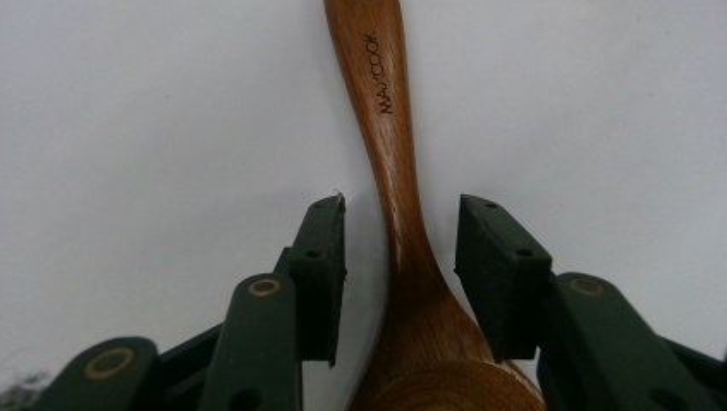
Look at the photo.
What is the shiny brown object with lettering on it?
A wooden spoon

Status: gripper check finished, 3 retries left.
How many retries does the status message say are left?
The status message says 3 retries are left.

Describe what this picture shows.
A brown wooden spoon lies on a plain, pale surface between the two dark jaws of a gripper.

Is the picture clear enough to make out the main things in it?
Yes, the main things in the picture are clear enough to make out.

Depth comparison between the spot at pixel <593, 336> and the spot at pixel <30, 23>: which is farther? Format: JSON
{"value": "spot at pixel <30, 23>"}

